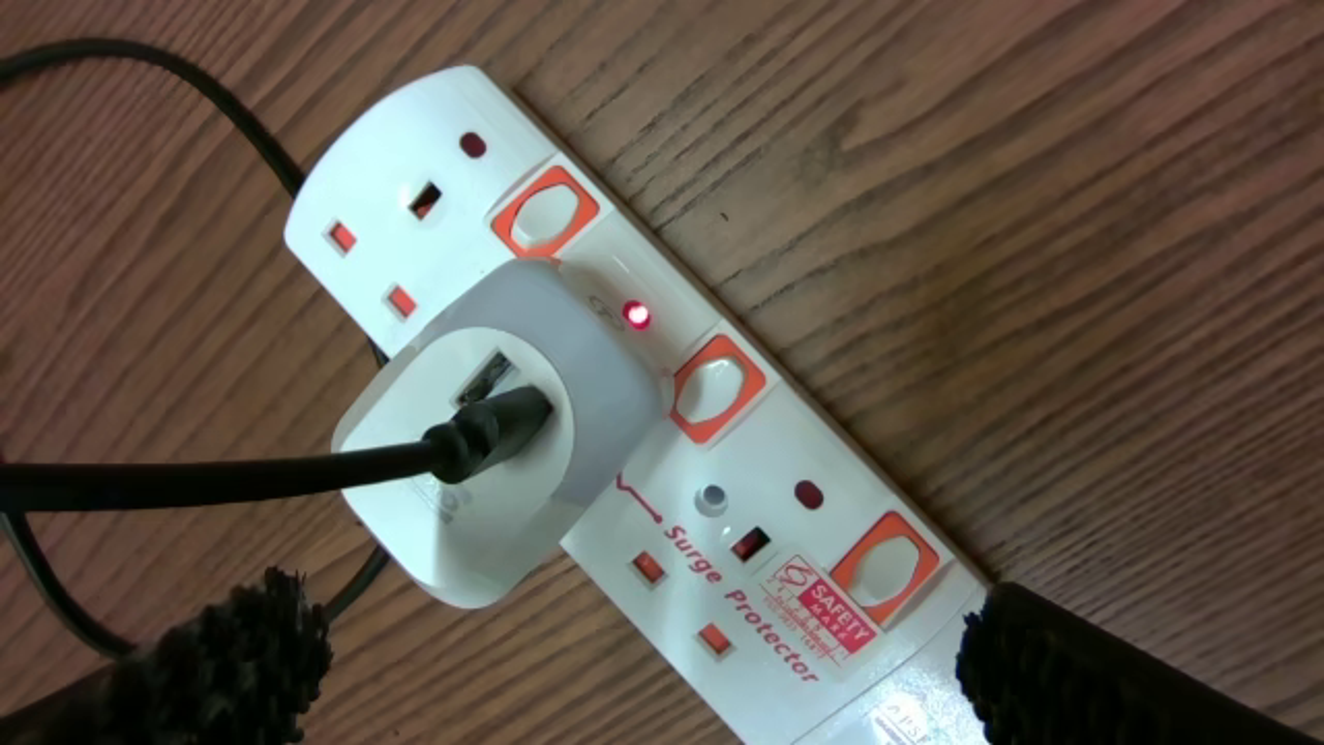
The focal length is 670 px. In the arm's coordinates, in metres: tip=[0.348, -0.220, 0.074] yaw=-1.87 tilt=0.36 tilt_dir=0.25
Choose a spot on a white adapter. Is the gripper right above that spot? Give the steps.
White adapter: pixel (470, 530)
Spot straight below the gripper: (705, 497)
Offset right in the image ≈ -0.040 m
Offset up in the image ≈ 0.000 m
Image right, in the arm's axes = (cos(yaw), sin(yaw)) = (cos(-1.87), sin(-1.87)) = (-0.295, -0.956)
Image up, in the arm's axes = (-sin(yaw), cos(yaw)) = (0.956, -0.295)
Move = offset right × image right + offset up × image up = -0.040 × (-0.295, -0.956) + 0.000 × (0.956, -0.295) = (0.012, 0.038) m
New position = tip + move = (0.348, -0.220) + (0.012, 0.038) = (0.360, -0.182) m
Length of the move = √(0.012² + 0.038²) = 0.040 m
Lined up (within 0.02 m)? 0.040 ≥ 0.02, so no
